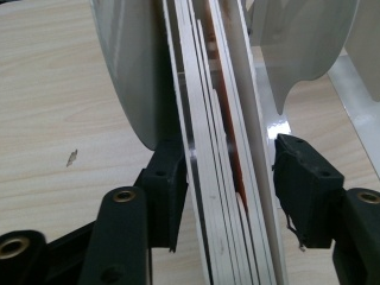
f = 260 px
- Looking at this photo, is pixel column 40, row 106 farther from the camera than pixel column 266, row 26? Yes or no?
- yes
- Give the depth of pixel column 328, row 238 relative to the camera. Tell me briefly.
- Roughly 77 millimeters from the viewpoint.
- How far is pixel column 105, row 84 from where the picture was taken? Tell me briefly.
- Close to 254 millimeters.
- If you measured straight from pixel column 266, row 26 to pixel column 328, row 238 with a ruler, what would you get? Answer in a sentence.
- The distance is about 173 millimeters.
